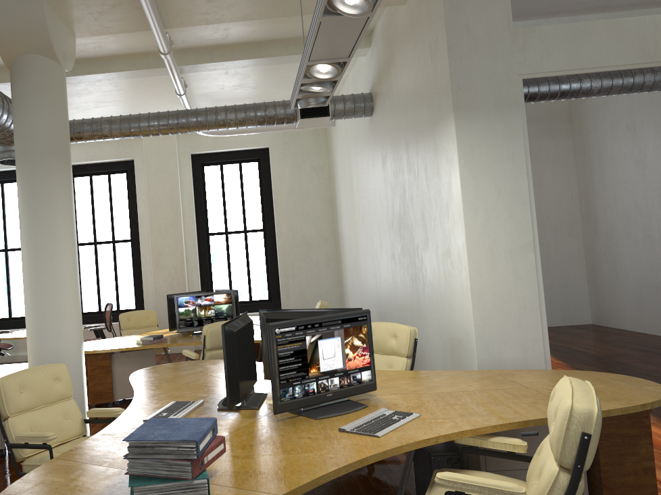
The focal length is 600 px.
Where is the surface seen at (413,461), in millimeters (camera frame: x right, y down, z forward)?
(541, 1437, 4230)

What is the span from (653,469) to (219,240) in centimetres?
1648

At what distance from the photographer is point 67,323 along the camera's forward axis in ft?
16.8

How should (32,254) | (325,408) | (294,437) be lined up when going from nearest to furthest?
(294,437)
(325,408)
(32,254)

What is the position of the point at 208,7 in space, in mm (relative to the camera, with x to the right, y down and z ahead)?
(-1165, -2325, 5679)

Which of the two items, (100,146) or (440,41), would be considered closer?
(440,41)

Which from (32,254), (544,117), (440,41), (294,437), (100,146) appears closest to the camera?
(294,437)

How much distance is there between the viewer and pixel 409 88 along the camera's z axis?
646cm

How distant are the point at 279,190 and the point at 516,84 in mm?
7087

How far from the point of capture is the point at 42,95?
16.7ft

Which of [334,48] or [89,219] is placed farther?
[89,219]

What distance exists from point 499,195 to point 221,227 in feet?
48.5

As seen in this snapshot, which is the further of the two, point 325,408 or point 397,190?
point 397,190

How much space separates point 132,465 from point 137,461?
1.1 inches

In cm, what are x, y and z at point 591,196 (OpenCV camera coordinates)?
(473, -95, 1240)

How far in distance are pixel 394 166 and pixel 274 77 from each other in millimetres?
2949

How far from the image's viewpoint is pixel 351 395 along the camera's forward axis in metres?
3.72

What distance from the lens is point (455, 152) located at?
209 inches

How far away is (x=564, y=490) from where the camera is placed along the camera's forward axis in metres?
2.56

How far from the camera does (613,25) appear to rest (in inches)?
216

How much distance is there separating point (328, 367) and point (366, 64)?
5643mm

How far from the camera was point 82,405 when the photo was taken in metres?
5.22

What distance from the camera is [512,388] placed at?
159 inches
